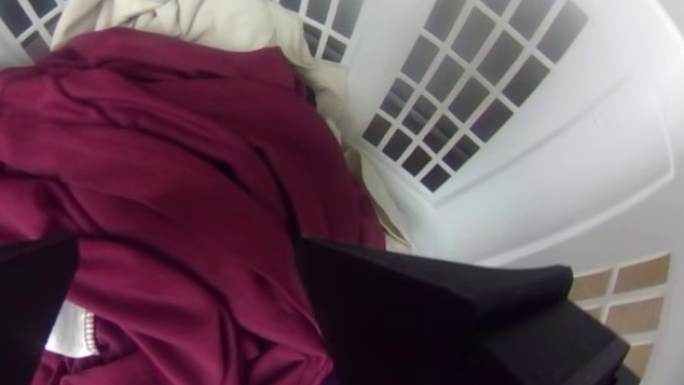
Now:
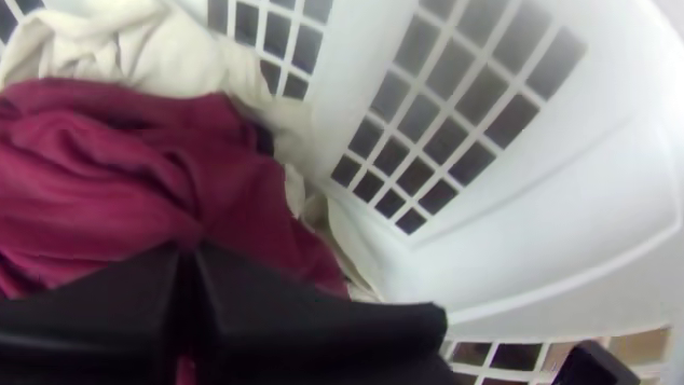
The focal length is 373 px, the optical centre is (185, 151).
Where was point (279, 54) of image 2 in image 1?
[321, 19]
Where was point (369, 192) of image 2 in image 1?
[397, 150]
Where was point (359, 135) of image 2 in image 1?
[390, 95]
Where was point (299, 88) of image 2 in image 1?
[334, 53]
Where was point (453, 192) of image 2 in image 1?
[475, 148]
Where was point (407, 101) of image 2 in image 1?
[435, 64]
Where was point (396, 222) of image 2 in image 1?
[421, 179]
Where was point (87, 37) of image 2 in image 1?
out of view
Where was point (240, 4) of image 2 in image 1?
out of view
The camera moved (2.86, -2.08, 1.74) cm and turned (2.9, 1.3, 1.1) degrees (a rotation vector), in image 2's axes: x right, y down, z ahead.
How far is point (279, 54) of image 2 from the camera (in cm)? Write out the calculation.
Match in image 1: (321, 19)
Lens distortion: too large to triangulate
Estimated depth ≈ 22.7 cm
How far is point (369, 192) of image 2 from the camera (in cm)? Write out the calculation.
Match in image 1: (397, 150)
Lens distortion: too large to triangulate
Estimated depth ≈ 24.6 cm
